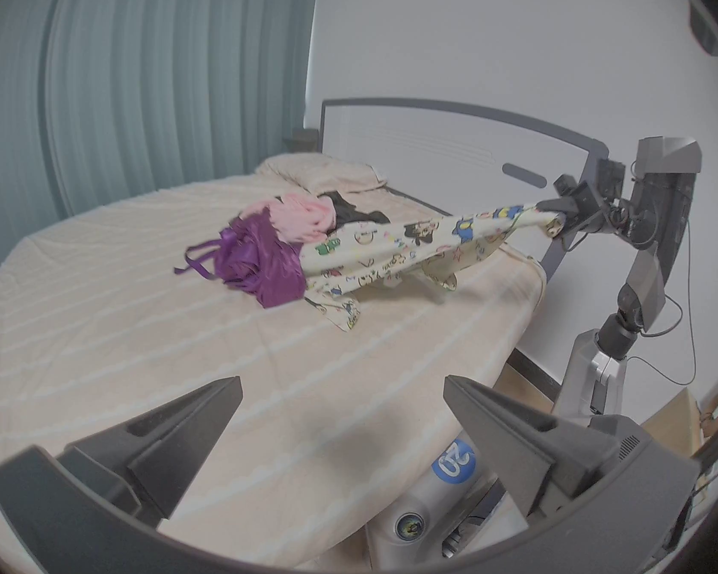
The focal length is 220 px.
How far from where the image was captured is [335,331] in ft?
1.206

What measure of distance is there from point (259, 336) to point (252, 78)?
167.0cm

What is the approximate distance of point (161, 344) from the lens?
0.904ft

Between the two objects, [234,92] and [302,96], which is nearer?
[234,92]

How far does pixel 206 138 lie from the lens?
1016mm

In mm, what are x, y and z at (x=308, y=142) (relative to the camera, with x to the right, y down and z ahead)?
(-342, -1004, 1327)

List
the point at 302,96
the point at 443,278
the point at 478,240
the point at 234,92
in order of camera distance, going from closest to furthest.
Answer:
the point at 478,240 < the point at 443,278 < the point at 234,92 < the point at 302,96

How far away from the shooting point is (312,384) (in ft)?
0.953

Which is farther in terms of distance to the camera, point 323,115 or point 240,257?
point 323,115

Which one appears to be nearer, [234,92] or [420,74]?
[420,74]

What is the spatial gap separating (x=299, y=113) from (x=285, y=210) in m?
1.460

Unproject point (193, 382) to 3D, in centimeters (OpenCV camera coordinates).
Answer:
(-23.0, 14.0, 25.0)

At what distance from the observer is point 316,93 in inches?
46.23

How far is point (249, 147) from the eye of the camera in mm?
1289

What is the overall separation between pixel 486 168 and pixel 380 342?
731mm

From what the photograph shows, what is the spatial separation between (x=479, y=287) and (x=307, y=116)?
1656 millimetres

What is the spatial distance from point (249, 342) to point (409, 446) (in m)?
0.272

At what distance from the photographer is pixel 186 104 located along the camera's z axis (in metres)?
0.816

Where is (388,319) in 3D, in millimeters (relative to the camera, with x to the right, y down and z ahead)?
(54, 60, 407)

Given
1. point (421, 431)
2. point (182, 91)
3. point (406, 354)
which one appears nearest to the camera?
point (421, 431)

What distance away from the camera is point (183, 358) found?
0.892 ft

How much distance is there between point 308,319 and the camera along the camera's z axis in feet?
1.246

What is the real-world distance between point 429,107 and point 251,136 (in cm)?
123.1
